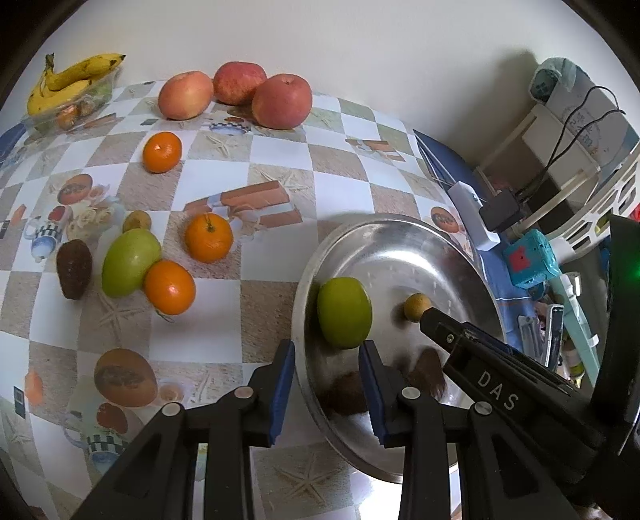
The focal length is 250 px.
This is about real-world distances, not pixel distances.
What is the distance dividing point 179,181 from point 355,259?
7.06 inches

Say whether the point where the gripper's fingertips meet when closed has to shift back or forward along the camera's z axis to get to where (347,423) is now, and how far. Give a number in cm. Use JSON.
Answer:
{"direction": "forward", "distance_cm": 2.3}

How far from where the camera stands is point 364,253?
218mm

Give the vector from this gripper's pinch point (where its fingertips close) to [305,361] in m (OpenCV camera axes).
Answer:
(-0.011, 0.012, 0.007)

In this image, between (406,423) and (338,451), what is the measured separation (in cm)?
8.0

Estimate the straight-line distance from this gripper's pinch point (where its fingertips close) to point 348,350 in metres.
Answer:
0.060

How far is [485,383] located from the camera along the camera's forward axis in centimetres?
7.4

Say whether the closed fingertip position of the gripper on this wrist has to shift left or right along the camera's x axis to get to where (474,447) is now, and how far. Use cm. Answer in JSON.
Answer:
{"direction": "right", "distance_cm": 4.5}

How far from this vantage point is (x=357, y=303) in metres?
0.164

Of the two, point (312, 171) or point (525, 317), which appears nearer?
point (312, 171)

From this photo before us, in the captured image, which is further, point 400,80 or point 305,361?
point 400,80

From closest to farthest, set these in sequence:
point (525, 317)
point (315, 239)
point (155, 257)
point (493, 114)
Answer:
point (155, 257)
point (315, 239)
point (525, 317)
point (493, 114)

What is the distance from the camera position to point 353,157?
282mm

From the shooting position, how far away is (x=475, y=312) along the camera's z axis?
0.792ft

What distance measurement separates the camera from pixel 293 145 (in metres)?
0.257

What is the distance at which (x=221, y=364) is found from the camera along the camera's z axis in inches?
5.84

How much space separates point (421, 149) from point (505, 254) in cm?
25.1

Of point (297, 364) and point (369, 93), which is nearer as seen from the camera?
point (297, 364)

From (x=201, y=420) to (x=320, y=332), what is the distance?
119 mm

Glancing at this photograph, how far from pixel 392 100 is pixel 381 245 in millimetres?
371

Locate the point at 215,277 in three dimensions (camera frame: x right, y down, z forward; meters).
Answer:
(-0.082, -0.003, 0.172)

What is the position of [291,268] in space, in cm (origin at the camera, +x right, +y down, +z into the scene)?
(-2.6, -1.0, 19.7)

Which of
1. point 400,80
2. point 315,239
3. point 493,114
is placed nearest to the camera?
point 315,239

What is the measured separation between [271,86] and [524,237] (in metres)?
0.448

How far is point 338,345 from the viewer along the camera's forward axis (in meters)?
0.164

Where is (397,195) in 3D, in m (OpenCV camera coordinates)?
(0.088, -0.105, 0.276)

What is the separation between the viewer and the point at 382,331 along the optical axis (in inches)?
8.02
